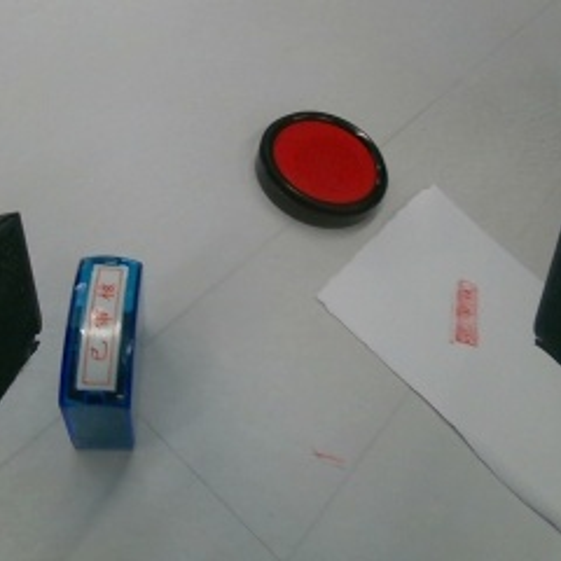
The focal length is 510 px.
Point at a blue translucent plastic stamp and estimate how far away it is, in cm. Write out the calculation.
Position in the image: (99, 344)
Edges: (63, 351), (133, 354)
Size in pixels = sqrt((133 - 63)^2 + (354 - 351)^2) = 70 px
Actual size: about 1.9 cm
Distance from the camera = focal length * actual size / size in pixels = 510 * 1.9 / 70 = 13.8 cm
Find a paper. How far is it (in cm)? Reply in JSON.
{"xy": [433, 295], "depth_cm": 24.7}
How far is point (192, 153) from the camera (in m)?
0.256
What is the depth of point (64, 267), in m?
0.209
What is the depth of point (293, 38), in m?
0.323
